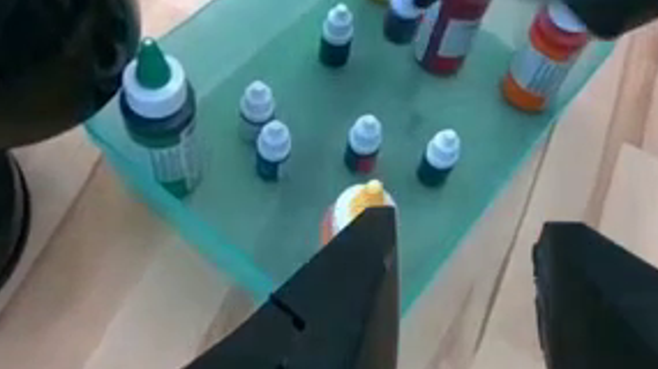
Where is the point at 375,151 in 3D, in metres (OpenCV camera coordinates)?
(0.026, -0.019, 0.412)

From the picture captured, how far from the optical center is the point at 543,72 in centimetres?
42.7

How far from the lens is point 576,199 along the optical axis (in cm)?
44.4

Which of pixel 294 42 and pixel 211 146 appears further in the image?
pixel 294 42

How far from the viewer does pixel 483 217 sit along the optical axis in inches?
17.11

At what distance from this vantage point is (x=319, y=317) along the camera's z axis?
73 millimetres

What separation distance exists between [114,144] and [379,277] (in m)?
0.317

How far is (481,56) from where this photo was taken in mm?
484

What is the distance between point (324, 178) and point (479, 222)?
0.306 feet

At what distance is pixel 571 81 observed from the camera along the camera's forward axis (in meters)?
0.445

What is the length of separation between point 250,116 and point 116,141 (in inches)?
2.84

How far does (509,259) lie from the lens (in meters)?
0.424

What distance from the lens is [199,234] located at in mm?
397

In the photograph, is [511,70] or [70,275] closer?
[70,275]

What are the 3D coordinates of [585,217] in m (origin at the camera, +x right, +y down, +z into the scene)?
(0.154, 0.020, 0.439)

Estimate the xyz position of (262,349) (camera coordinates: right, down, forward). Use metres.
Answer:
(-0.006, 0.014, 0.067)

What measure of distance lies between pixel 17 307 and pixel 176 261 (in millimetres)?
78

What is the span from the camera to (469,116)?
462mm

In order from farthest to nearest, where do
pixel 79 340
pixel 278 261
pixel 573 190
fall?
pixel 573 190, pixel 278 261, pixel 79 340

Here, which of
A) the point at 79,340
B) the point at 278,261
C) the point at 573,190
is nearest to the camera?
the point at 79,340

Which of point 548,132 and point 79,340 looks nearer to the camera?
point 79,340

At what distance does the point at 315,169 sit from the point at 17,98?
0.564 ft

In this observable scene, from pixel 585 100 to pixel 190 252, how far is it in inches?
10.45
